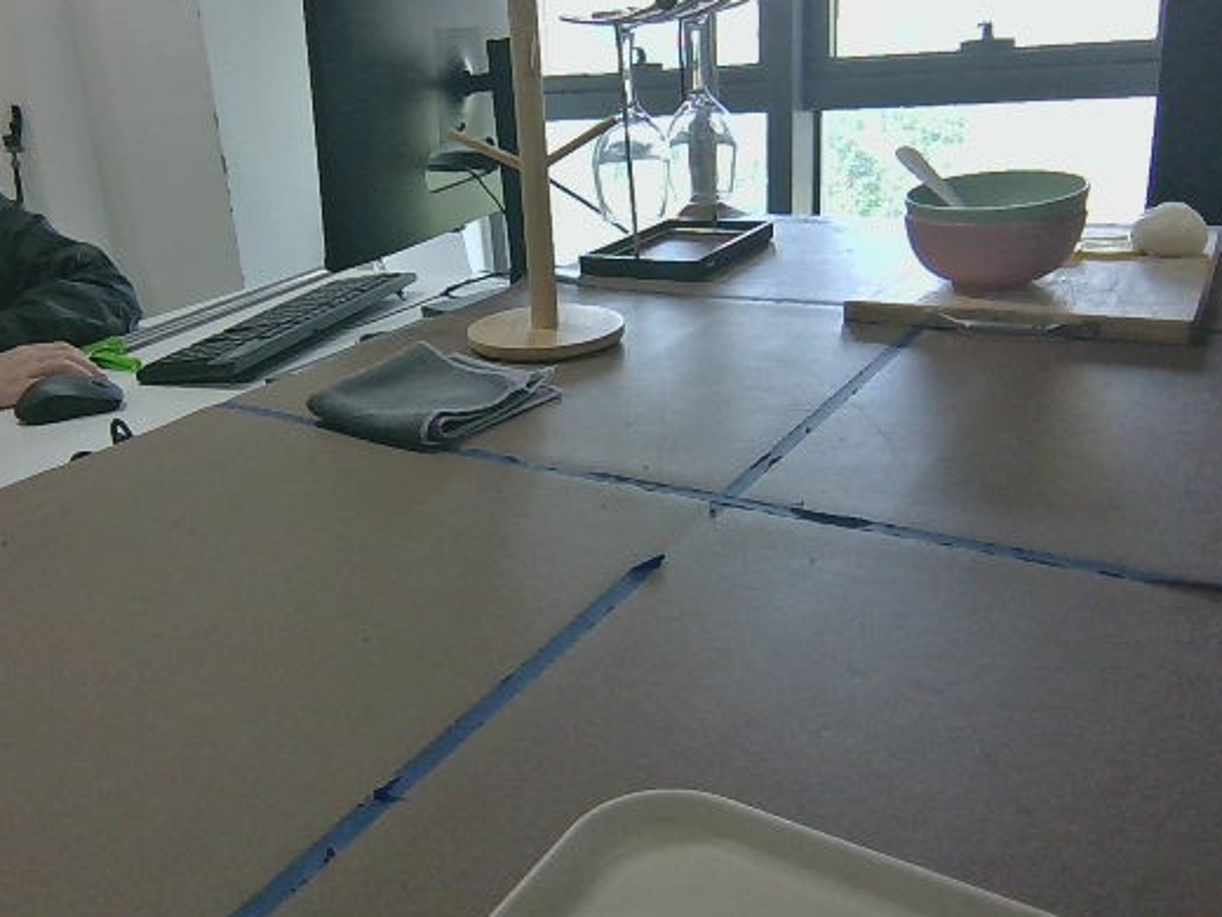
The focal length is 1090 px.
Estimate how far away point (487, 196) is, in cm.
131.3
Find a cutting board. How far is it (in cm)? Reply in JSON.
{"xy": [1145, 299], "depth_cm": 78.9}
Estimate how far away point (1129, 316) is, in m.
0.755
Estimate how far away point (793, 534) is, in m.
0.520
